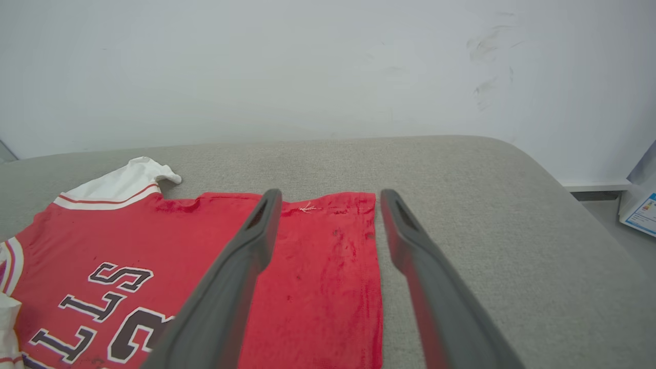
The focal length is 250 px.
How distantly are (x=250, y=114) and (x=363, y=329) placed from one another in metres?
0.562

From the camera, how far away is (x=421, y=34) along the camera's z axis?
502 mm

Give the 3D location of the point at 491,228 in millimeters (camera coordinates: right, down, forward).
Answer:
(178, 51, 270)

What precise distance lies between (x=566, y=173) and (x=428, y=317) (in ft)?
3.025

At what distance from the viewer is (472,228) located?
10.65 inches

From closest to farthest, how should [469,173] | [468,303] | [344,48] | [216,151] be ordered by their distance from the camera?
[468,303] → [469,173] → [216,151] → [344,48]

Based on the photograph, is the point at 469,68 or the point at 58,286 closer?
the point at 58,286

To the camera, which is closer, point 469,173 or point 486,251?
point 486,251

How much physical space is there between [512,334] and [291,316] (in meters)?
0.176

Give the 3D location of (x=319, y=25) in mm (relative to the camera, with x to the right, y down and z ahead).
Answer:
(-16, -316, 502)

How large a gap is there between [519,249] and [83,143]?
1.050 m

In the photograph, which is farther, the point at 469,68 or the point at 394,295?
the point at 469,68

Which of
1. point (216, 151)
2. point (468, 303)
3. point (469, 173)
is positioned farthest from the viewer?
point (216, 151)

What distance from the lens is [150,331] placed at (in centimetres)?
20.5

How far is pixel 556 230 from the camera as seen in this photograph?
0.268 metres

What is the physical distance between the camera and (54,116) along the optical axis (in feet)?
2.193

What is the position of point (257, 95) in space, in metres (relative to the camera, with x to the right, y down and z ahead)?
(-0.166, -0.207, 0.597)

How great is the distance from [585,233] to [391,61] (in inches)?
17.46

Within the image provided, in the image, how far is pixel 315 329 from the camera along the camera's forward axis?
0.201 meters

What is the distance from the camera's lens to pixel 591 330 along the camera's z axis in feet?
0.617

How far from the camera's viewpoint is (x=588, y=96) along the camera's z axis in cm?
56.1

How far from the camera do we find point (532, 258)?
24.0cm

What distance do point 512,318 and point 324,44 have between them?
538 mm
